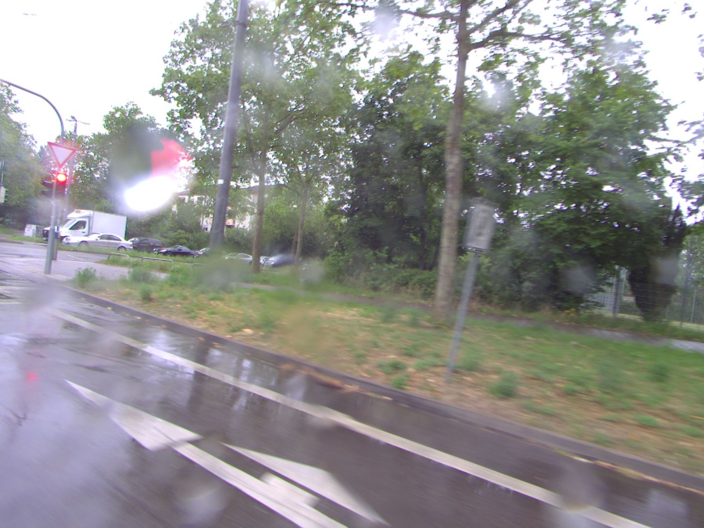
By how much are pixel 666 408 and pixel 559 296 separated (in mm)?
10728

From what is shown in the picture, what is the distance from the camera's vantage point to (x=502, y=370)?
21.1ft

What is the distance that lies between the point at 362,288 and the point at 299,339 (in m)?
10.9

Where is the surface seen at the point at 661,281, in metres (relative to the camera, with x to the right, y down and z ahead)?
(11.07, 0.60, 15.21)

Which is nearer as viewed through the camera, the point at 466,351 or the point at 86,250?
the point at 466,351

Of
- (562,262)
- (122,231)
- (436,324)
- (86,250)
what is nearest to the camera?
(436,324)

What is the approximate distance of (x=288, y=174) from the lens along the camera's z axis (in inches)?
1224

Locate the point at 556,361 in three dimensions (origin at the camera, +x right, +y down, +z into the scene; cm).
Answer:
(344, 157, 716)

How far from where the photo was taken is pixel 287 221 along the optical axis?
6632 cm

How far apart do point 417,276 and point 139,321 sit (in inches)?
428

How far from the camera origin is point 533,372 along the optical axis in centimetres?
628

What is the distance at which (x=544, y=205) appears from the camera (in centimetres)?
1513

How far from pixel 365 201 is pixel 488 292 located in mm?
7567

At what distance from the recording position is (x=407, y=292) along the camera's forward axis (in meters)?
16.8

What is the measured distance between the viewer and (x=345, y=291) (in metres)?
16.8

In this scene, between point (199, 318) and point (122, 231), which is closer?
point (199, 318)

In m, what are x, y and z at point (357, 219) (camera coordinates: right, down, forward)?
(0.26, -1.90, 19.57)

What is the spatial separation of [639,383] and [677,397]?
508mm

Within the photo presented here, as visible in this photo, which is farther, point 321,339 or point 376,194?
point 376,194

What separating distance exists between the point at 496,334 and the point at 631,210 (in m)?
7.90

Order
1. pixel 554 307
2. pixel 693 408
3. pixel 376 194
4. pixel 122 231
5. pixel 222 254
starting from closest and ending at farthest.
pixel 693 408
pixel 222 254
pixel 554 307
pixel 376 194
pixel 122 231

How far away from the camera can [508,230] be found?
54.7 feet

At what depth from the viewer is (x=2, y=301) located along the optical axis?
8701 mm
